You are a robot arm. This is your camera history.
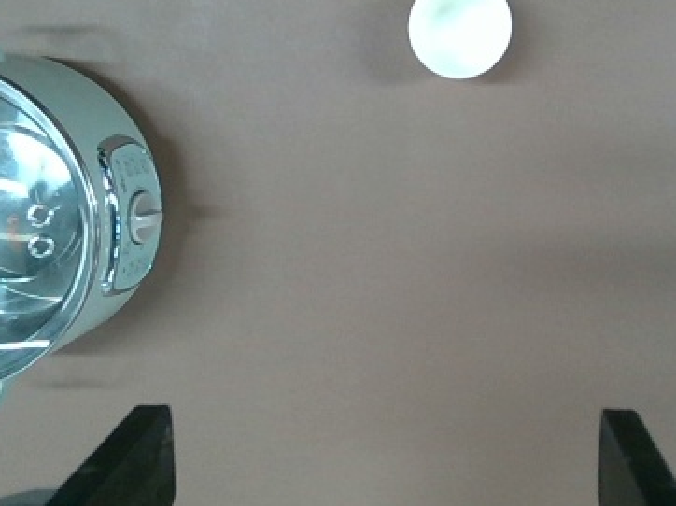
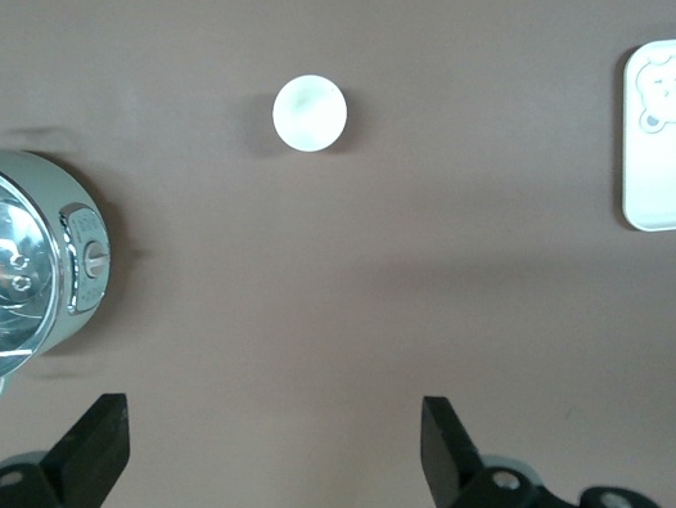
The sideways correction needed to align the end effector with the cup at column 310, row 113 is 1.4 cm to the right.
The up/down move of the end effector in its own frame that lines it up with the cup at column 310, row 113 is 16.2 cm up.
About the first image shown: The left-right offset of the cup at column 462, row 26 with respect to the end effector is 3.4 cm to the right.
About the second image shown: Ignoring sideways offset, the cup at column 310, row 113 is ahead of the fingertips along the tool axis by 40.8 cm.
